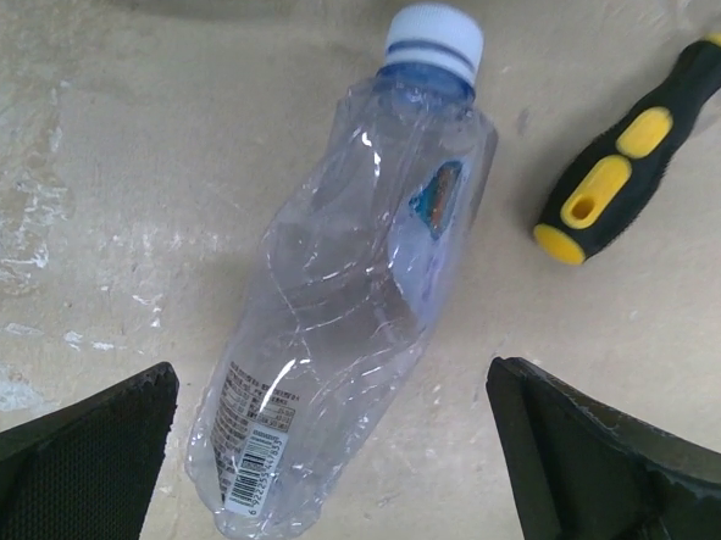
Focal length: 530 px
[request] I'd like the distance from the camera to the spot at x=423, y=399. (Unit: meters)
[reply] about 0.207 m
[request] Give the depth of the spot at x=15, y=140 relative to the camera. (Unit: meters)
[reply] about 0.184 m
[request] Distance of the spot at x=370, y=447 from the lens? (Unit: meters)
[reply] about 0.206 m
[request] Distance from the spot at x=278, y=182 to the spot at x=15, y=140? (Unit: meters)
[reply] about 0.092 m
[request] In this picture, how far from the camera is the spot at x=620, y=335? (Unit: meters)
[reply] about 0.214 m
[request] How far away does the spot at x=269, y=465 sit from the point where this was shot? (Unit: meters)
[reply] about 0.154 m
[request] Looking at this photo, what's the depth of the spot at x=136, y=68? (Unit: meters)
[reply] about 0.186 m
